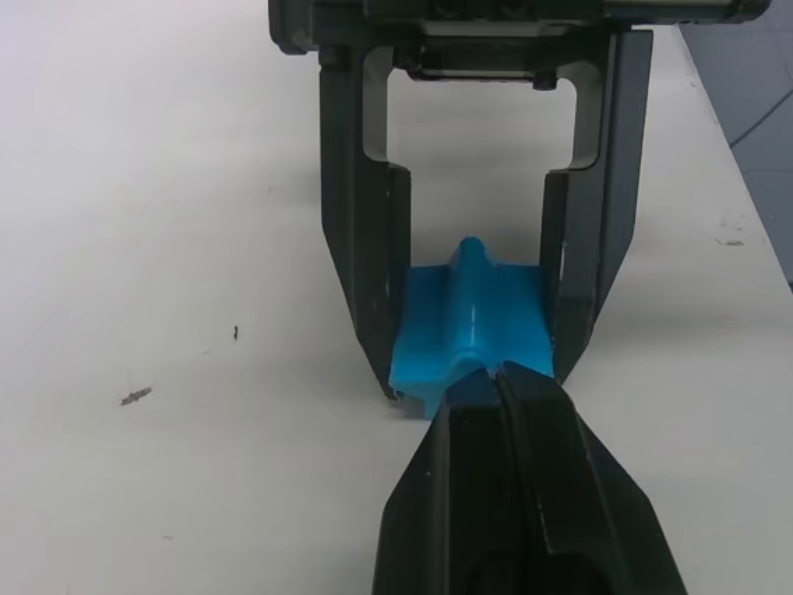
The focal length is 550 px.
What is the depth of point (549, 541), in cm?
5.8
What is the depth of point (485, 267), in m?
0.12
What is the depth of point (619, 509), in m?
0.06
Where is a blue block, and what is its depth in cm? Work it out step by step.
Pixel: (472, 310)
Opposite edges: (395, 345), (542, 296)
Apparent span = √((542 − 395)² + (345 − 296)²) = 155 px
Actual span ≈ 3.3 cm
Distance from the camera = focal length × actual span ÷ apparent span = 550 × 3.3 ÷ 155 = 11.7 cm
